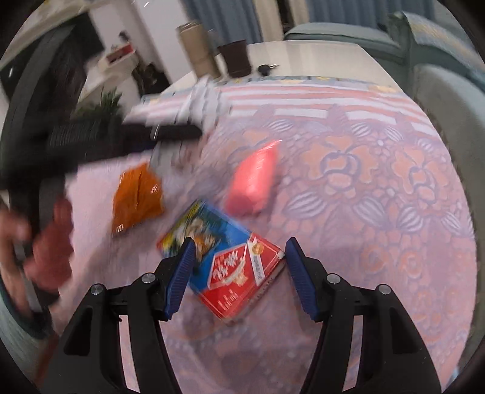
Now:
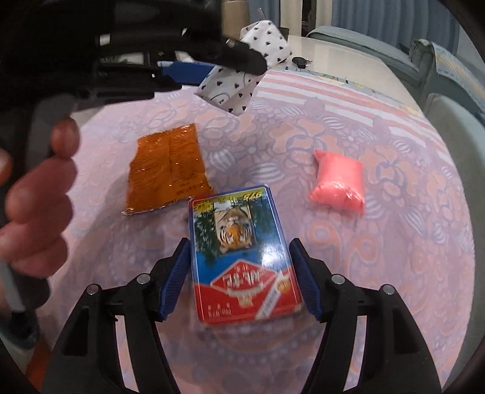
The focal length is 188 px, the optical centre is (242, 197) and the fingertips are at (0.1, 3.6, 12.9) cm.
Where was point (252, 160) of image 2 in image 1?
[195, 182]
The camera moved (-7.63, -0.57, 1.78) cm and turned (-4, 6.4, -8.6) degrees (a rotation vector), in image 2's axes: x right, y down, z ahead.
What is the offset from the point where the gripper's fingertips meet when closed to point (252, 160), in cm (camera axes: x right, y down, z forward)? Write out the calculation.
Same point in image 1: (195, 182)
Lens distortion: small
With the camera's turn undone = (195, 182) rotated by (4, -6.4, 8.6) degrees = (175, 159)
Disparity in x = 175 - 252 = -77 px
Pixels from centre = 175 - 242 = -67 px
Depth = (focal length * move right - pixels from centre * move ahead) / disparity = (188 * (-7.63) - (-67) * 1.78) / (-77) = (-1434.44 - (-119.26)) / (-77) = -1315.18 / (-77) = 17.1 cm
Right of the camera = (x - centre x) * depth / focal length = (252 - 242) * 17.1 / 188 = 0.9 cm
Down from the camera = (y - centre y) * depth / focal length = (160 - 197) * 17.1 / 188 = -3.4 cm
From the fingertips = (right, down, depth) - fingertips = (0.9, -3.4, 17.1) - (0.1, 3.6, 12.9) = (0.8, -7.0, 4.2) cm
Between the fingers? no
